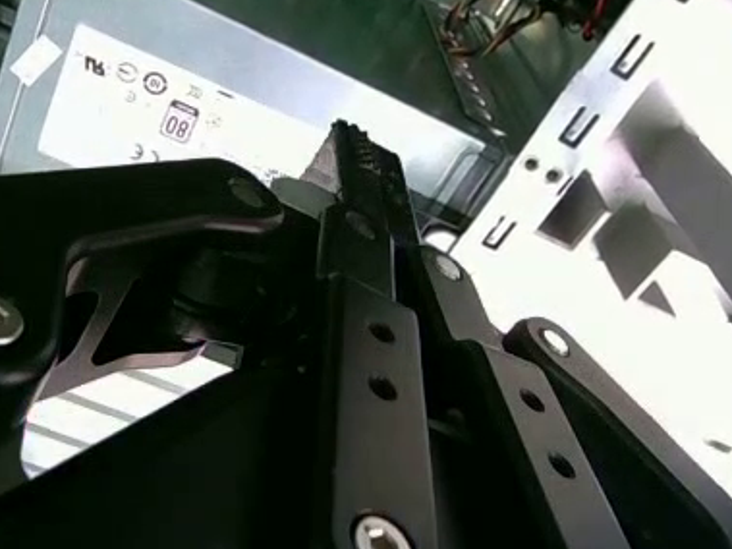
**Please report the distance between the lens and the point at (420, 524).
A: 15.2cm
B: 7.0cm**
B

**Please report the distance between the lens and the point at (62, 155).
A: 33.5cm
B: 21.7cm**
B

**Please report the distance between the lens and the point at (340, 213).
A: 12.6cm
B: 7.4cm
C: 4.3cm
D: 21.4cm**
A

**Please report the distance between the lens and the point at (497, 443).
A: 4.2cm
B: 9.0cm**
B

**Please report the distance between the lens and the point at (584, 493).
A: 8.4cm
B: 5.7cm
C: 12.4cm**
A

